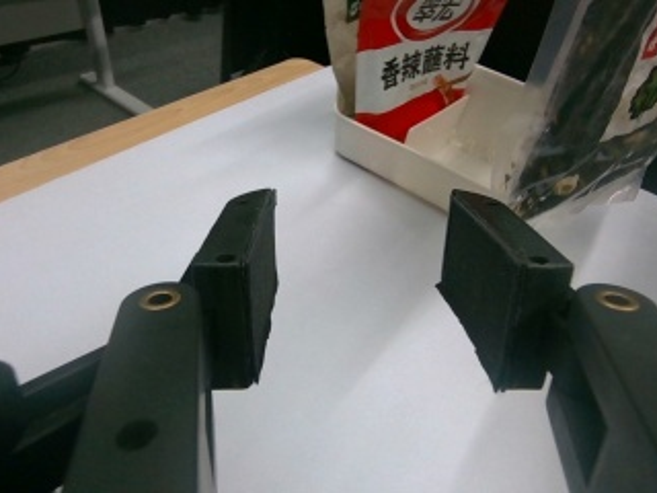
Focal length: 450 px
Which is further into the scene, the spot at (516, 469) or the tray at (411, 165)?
the tray at (411, 165)

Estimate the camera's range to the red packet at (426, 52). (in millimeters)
about 419 millimeters

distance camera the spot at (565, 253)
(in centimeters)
about 41 centimeters

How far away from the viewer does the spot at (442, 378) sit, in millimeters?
about 296 millimeters

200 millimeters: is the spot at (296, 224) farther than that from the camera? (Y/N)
Y

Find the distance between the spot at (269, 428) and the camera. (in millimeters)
about 257 millimeters

